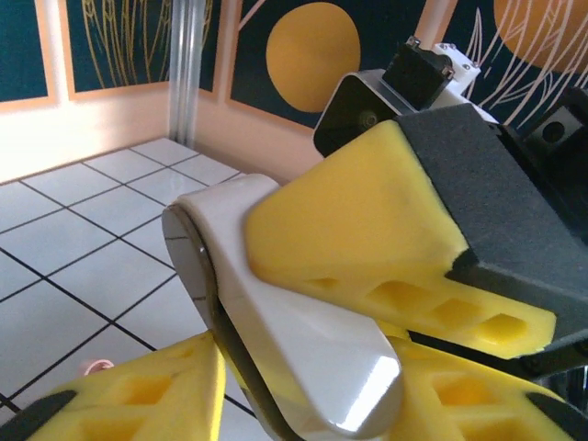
Tell me if the surface at [295, 215] is nearer to the camera than 11 centimeters. Yes or no?
Answer: yes
Which has the lower depth value, the surface at [249, 40] or the surface at [444, 164]?
Answer: the surface at [444, 164]
Is the whitish stapler at [276, 303] nearer the camera than the surface at [111, 75] is? Yes or no?
Answer: yes
how far the whitish stapler at [276, 303] from the surface at [111, 75]
Report lengths in centimetres.
Answer: about 66.7 centimeters
am i right that the surface at [152, 70] is further from camera than the surface at [449, 165]
Yes or no?
Answer: yes
i need the depth for the surface at [452, 137]
Report lengths in centimetres.
Answer: about 7.8 centimeters
